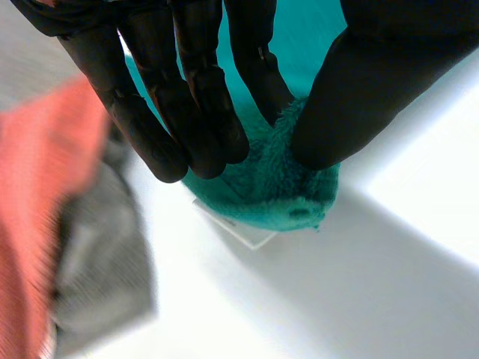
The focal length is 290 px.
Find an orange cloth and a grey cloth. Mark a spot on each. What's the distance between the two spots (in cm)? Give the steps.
Orange cloth: at (52, 136), depth ~ 26.5 cm
Grey cloth: at (103, 276), depth ~ 24.1 cm
Offset in the image plane ~ 13.3 cm
Depth offset = 26.5 - 24.1 = 2.4 cm
Total distance = sqrt(offset in the image plane**2 + depth offset**2) = sqrt(13.3**2 + 2.4**2) = 13.5 cm
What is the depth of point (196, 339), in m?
0.205
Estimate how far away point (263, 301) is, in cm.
19.0
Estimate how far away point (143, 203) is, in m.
0.275
